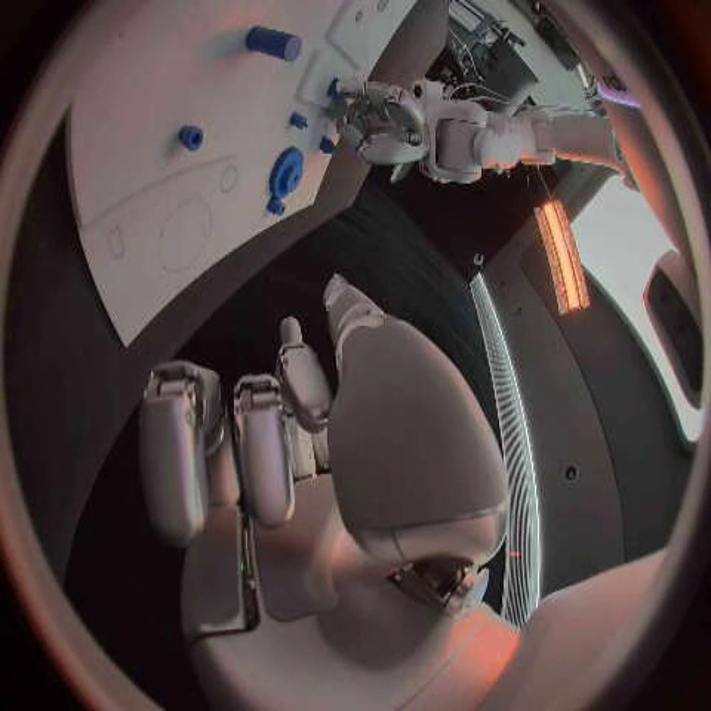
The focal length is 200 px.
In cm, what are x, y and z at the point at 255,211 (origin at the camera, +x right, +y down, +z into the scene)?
(-12.7, -15.4, 22.2)

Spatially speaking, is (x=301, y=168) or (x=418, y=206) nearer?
(x=301, y=168)

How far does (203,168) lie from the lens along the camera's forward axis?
11.1 cm

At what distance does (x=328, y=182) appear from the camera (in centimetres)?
39.0

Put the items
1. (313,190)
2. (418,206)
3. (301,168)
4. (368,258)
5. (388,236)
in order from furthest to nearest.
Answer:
1. (418,206)
2. (388,236)
3. (368,258)
4. (313,190)
5. (301,168)

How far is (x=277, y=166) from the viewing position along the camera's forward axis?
0.195m

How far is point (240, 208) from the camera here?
0.191 metres

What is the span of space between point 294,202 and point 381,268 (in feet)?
3.642

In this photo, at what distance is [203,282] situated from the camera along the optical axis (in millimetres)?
207

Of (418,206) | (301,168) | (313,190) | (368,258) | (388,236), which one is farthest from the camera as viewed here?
(418,206)

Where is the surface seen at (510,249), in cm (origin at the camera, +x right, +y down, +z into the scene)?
(214.5, -114.4, 203.6)

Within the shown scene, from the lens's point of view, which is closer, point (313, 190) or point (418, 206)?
point (313, 190)

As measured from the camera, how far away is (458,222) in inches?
88.51

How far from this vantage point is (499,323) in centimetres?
176.3

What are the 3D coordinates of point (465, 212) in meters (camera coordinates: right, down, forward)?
(1.534, -1.529, 2.146)

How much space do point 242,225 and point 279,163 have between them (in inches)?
3.10

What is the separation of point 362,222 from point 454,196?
1579 millimetres

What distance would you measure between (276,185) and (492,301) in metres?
2.572

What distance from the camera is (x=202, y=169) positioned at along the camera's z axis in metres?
0.111

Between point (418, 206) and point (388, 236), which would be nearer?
point (388, 236)

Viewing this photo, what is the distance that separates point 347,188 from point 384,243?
42.89 inches

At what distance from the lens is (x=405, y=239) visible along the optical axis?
184.4cm

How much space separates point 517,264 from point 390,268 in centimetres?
181.1
